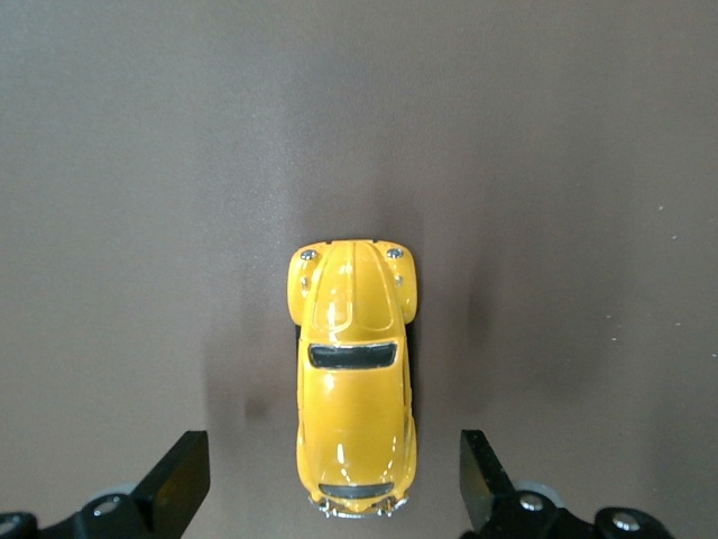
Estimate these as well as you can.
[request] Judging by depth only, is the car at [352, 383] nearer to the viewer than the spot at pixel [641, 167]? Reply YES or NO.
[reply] YES.
